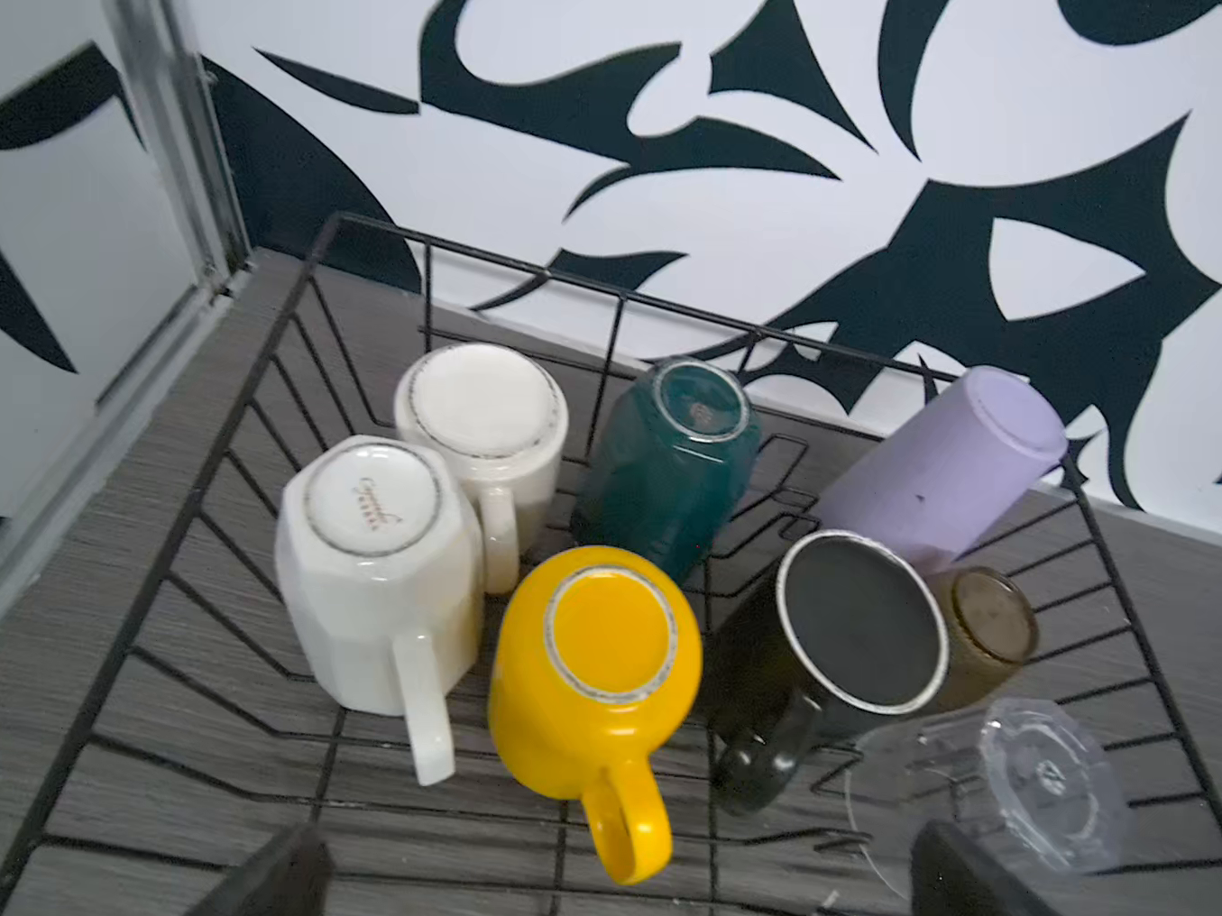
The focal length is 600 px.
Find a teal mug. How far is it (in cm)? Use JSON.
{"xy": [671, 468], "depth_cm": 26.9}
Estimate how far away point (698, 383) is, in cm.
27.8
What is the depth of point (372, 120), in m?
0.400
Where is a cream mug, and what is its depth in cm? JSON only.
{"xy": [483, 421], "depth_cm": 27.5}
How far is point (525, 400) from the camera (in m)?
0.287
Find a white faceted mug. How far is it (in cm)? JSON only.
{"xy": [370, 581], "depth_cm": 19.4}
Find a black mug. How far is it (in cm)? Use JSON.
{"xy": [839, 638], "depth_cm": 24.4}
